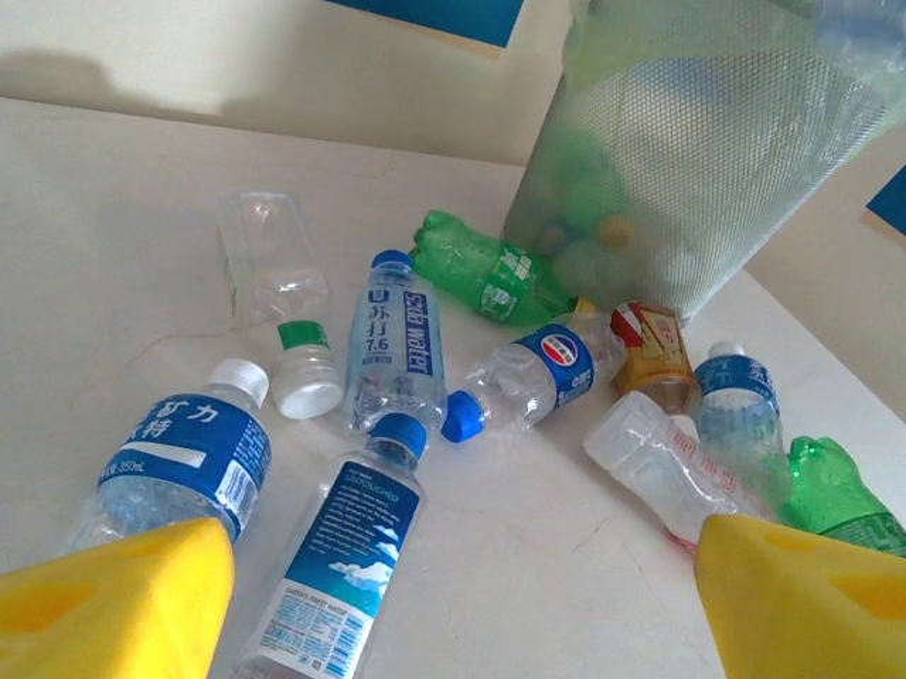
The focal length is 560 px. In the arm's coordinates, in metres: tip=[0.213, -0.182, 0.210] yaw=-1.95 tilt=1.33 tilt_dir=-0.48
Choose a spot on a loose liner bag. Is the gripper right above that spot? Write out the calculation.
Loose liner bag: pixel (850, 36)
Going straight down, the gripper lands: below the image
Offset right in the image ≈ 0.210 m
Offset up in the image ≈ 0.310 m
Image right, in the arm's axes = (cos(yaw), sin(yaw)) = (cos(-1.95), sin(-1.95)) = (-0.370, -0.929)
Image up, in the arm's axes = (-sin(yaw), cos(yaw)) = (0.929, -0.370)
Move = offset right × image right + offset up × image up = 0.210 × (-0.370, -0.929) + 0.310 × (0.929, -0.370) = (0.210, -0.310) m
Goal = tip + move = (0.213, -0.182) + (0.210, -0.310) = (0.423, -0.492) m
Length of the move = √(0.210² + (-0.310)²) = 0.374 m
Lined up (within 0.02 m)? 0.374 ≥ 0.02, so no
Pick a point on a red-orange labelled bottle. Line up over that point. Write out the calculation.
Red-orange labelled bottle: pixel (651, 347)
Going straight down, the gripper lands: below the image
Offset right in the image ≈ 0.208 m
Offset up in the image ≈ 0.271 m
Image right, in the arm's axes = (cos(yaw), sin(yaw)) = (cos(-1.95), sin(-1.95)) = (-0.370, -0.929)
Image up, in the arm's axes = (-sin(yaw), cos(yaw)) = (0.929, -0.370)
Move = offset right × image right + offset up × image up = 0.208 × (-0.370, -0.929) + 0.271 × (0.929, -0.370) = (0.175, -0.294) m
Goal = tip + move = (0.213, -0.182) + (0.175, -0.294) = (0.388, -0.476) m
Length of the move = √(0.175² + (-0.294)²) = 0.342 m
Lined up before moving (within 0.02 m)? 0.342 ≥ 0.02, so no
